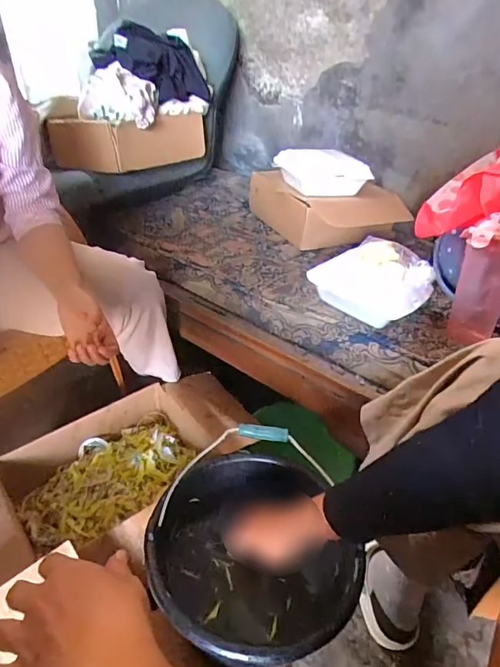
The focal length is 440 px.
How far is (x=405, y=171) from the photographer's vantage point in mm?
1033

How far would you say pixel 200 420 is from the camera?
0.848 metres

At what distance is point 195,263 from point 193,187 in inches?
14.24

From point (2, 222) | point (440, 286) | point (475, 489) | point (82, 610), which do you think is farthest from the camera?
point (440, 286)

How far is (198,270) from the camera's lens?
0.873 metres

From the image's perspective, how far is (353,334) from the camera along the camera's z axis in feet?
2.371

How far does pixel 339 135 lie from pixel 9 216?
31.09 inches

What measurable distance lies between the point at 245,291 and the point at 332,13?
0.637 m

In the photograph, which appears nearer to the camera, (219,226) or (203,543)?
(203,543)

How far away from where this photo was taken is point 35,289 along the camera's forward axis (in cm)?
68.7

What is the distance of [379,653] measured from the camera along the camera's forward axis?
670 mm

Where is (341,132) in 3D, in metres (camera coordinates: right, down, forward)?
(0.225, -0.497, 1.088)

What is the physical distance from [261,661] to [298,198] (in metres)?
0.778

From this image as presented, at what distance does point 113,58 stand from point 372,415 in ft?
2.592

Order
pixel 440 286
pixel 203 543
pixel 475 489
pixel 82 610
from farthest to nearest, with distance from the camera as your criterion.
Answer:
pixel 440 286 → pixel 203 543 → pixel 475 489 → pixel 82 610

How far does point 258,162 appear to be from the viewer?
4.176 ft

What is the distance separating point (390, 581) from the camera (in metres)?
0.666

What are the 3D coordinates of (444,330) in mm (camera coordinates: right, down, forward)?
(346, -6, 783)

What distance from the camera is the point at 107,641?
230 mm

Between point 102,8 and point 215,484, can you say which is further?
point 102,8

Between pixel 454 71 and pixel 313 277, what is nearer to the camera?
pixel 313 277

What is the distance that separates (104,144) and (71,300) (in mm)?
474

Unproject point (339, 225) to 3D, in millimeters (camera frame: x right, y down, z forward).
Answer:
(180, -217, 882)
